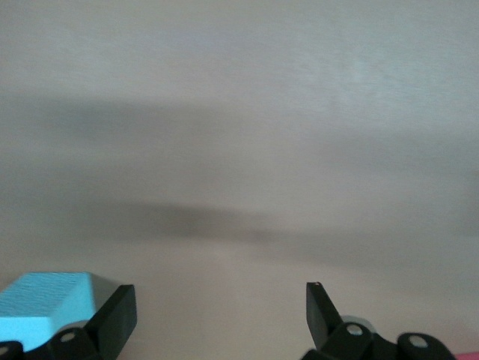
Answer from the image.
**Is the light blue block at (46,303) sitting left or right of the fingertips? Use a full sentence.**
The light blue block at (46,303) lies to the gripper's left.

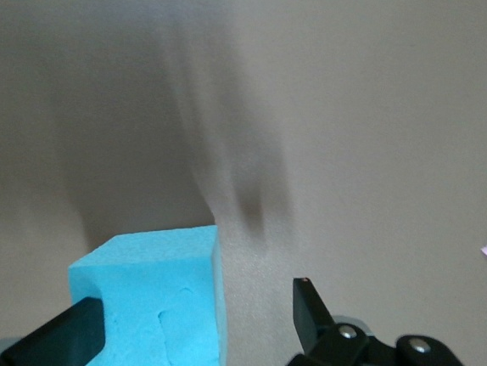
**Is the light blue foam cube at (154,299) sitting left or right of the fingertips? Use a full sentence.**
The light blue foam cube at (154,299) lies to the gripper's left.

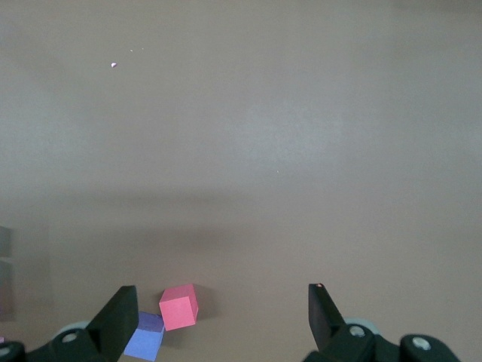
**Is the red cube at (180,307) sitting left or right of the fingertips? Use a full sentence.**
The red cube at (180,307) lies to the gripper's left.

